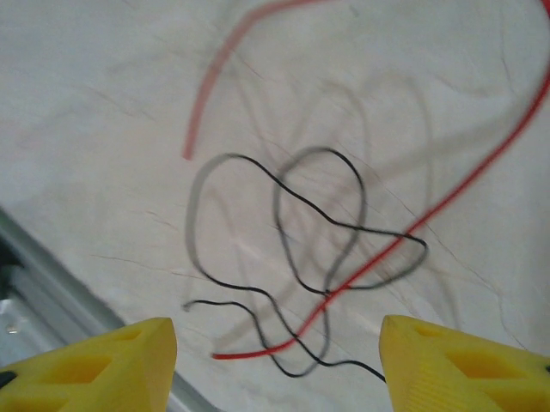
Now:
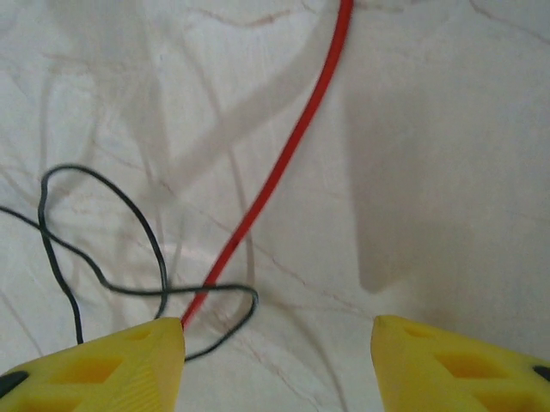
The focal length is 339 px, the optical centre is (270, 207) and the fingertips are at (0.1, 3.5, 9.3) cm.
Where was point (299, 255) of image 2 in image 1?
[458, 241]
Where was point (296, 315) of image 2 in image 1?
[443, 278]
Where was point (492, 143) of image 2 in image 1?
out of view
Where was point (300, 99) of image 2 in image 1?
[489, 145]
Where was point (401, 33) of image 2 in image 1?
out of view
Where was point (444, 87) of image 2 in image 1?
out of view
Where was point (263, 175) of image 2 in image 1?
[449, 186]
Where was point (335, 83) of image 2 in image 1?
[517, 139]
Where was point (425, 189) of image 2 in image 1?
out of view
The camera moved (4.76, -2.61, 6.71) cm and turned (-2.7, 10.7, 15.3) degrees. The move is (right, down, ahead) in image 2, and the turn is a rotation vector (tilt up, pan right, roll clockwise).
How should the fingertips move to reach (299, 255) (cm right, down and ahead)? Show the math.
In image 1: (458, 241)
Lens distortion: small
Without the rotation = (458, 241) rotated by (2.7, -10.7, -15.3) degrees = (383, 184)
Shift in x = 383 - 299 = 84 px
Pixels from centre = 383 - 270 = 113 px
Depth = (focal length × move right - pixels from centre × move ahead) / shift = (339 × 4.76 - 113 × 6.71) / 84 = (1613.64 - 758.23) / 84 = 855.41 / 84 = 10.2 cm
Right of the camera = (x - centre x) × depth / focal length = (299 - 270) × 10.2 / 339 = 0.9 cm
Down from the camera = (y - centre y) × depth / focal length = (255 - 207) × 10.2 / 339 = 1.4 cm
Offset = (right, down, depth) - fingertips = (0.9, 1.4, 10.2) - (0.1, 3.5, 9.3) = (0.8, -2.1, 0.9) cm
Between the fingers? no
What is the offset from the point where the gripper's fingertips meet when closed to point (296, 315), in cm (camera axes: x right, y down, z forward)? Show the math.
In image 1: (443, 278)
Lens distortion: small
Without the rotation = (443, 278) rotated by (2.7, -10.7, -15.3) degrees = (378, 221)
Shift in y = 221 - 315 = -94 px
Pixels from centre = 221 - 207 = 14 px
Depth = (focal length × move down - pixels from centre × move ahead) / shift = (339 × (-2.61) - 14 × 6.71) / (-94) = (-884.79 - 93.94) / (-94) = -978.73 / (-94) = 10.4 cm
Right of the camera = (x - centre x) × depth / focal length = (296 - 270) × 10.4 / 339 = 0.8 cm
Down from the camera = (y - centre y) × depth / focal length = (315 - 207) × 10.4 / 339 = 3.3 cm
Offset = (right, down, depth) - fingertips = (0.8, 3.3, 10.4) - (0.1, 3.5, 9.3) = (0.7, -0.2, 1.1) cm
Between the fingers? maybe
